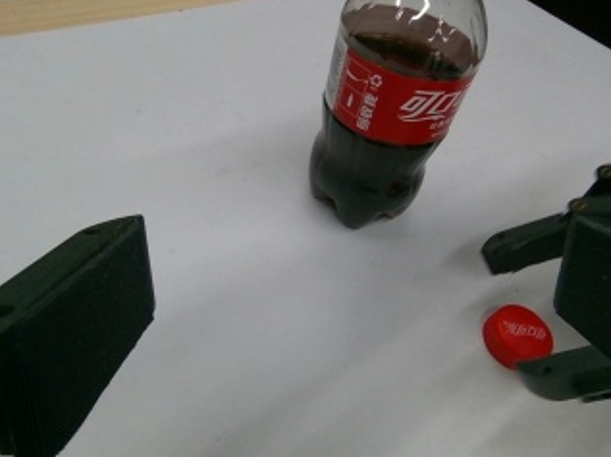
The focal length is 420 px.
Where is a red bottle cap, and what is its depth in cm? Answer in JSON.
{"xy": [517, 334], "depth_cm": 19.7}
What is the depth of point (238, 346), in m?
0.18
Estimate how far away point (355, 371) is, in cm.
18.5
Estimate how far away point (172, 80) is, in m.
0.29
